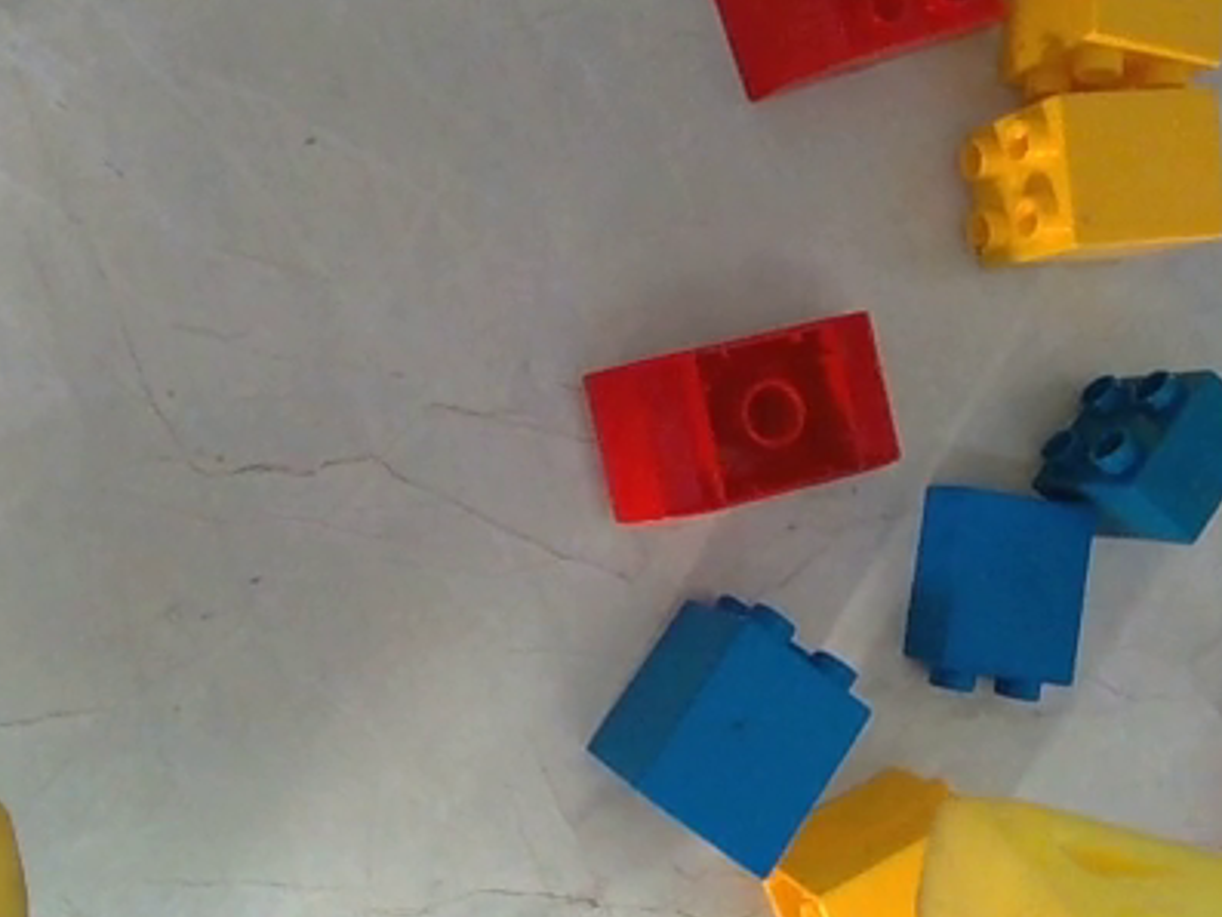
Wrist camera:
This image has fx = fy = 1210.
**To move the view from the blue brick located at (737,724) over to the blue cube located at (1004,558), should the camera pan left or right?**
right

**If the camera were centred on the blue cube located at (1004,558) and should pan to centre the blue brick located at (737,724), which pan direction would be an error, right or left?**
right

